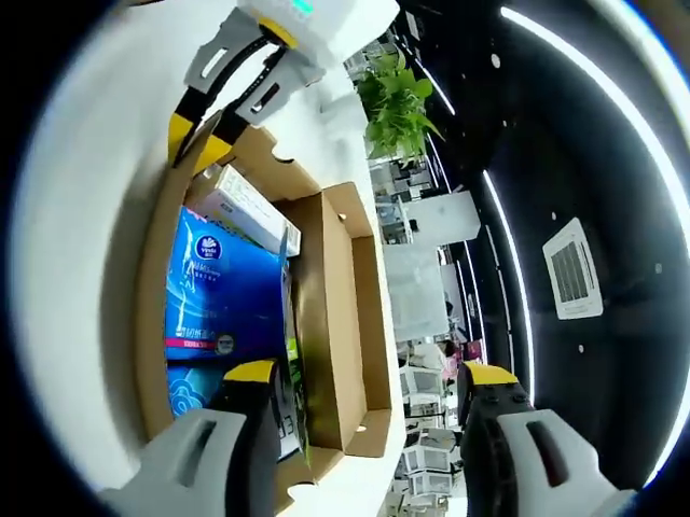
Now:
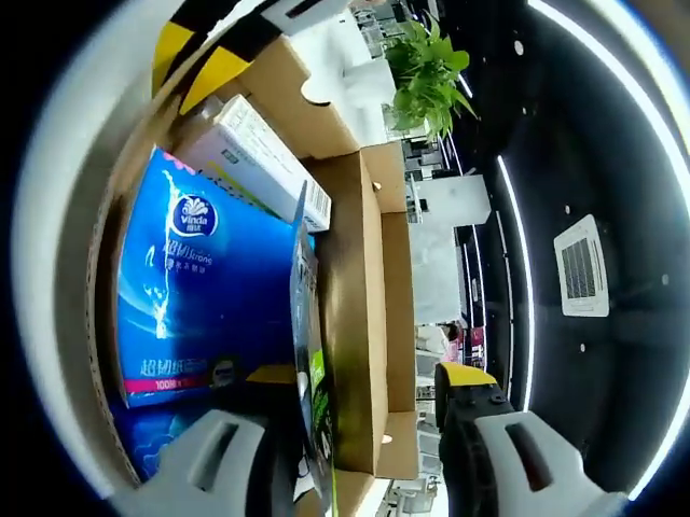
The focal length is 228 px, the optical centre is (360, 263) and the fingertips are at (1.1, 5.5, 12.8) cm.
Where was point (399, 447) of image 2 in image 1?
[371, 434]
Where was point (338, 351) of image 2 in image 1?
[305, 342]
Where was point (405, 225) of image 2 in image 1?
[373, 247]
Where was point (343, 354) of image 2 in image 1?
[310, 346]
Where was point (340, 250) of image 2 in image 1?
[307, 268]
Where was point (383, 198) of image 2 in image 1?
[351, 226]
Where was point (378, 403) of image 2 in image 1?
[351, 397]
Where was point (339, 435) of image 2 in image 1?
[310, 414]
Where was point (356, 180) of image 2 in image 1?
[319, 215]
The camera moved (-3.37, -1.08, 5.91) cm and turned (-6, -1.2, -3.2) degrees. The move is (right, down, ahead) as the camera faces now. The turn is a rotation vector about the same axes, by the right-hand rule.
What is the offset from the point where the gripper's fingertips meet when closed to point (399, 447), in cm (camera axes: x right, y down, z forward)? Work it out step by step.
Match in image 1: (371, 434)
Lens distortion: too large to triangulate
Depth by eye ≈ 17.7 cm
Right of the camera ≈ 4.1 cm
Down from the camera ≈ 19.3 cm
Offset = (right, down, depth) - fingertips = (4.1, 19.3, 17.7) - (1.1, 5.5, 12.8) = (3.0, 13.8, 4.9) cm
Is that point where the fingertips would close? no
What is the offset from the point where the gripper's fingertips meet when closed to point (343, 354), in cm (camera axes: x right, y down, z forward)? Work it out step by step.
Match in image 1: (310, 346)
Lens distortion: small
With the camera's turn undone = (310, 346) rotated by (6, 1.2, 3.2) degrees = (313, 317)
Shift in y = 317 - 354 = -37 px
Pixels from centre = 317 - 263 = 54 px
Depth = (focal length · move down - pixels from centre · move ahead) / shift = (228 · (-1.08) - 54 · 5.91) / (-37) = (-246.24 - 319.14) / (-37) = -565.38 / (-37) = 15.3 cm
Right of the camera ≈ -1.2 cm
Down from the camera ≈ 6.5 cm
Offset = (right, down, depth) - fingertips = (-1.2, 6.5, 15.3) - (1.1, 5.5, 12.8) = (-2.3, 1.0, 2.5) cm
Is that point where the fingertips would close? no
